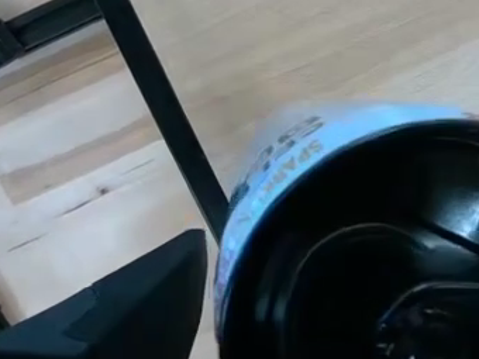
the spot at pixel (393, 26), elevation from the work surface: 0.0 cm.
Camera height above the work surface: 20.4 cm.
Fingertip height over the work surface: 10.1 cm.
